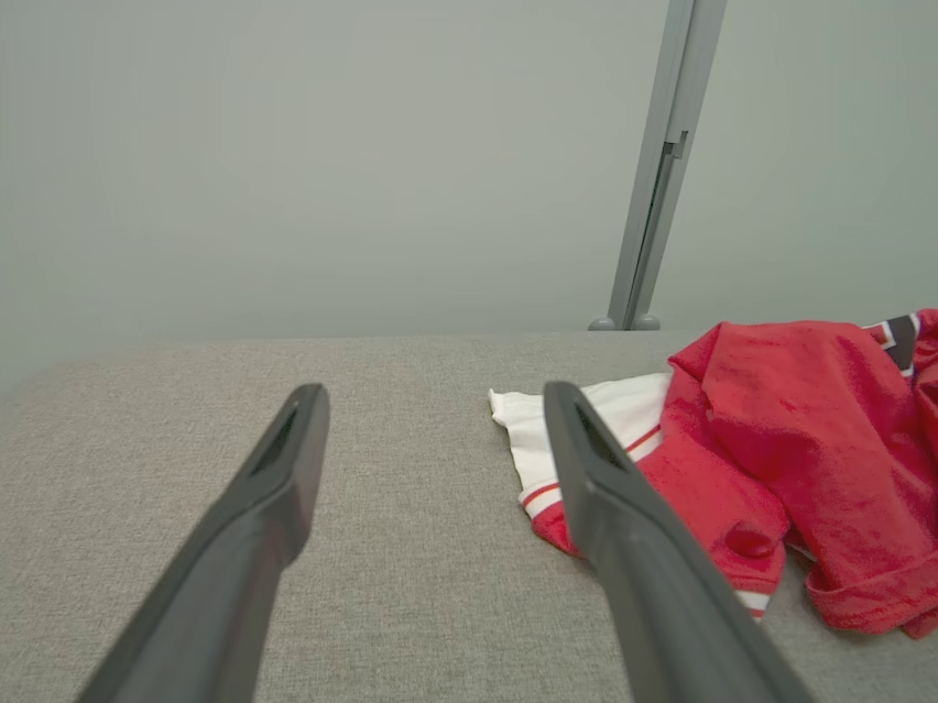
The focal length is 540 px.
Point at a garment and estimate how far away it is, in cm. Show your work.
Location: (819, 410)
Edges: (824, 322), (844, 627)
Span in the image = √((844 − 824)² + (627 − 322)²) = 306 px
Actual span ≈ 15.0 cm
Distance from the camera = focal length × actual span ÷ span in the image = 540 × 15.0 ÷ 306 = 26.5 cm
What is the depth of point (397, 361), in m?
0.444
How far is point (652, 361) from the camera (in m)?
0.448
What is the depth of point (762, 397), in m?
0.270
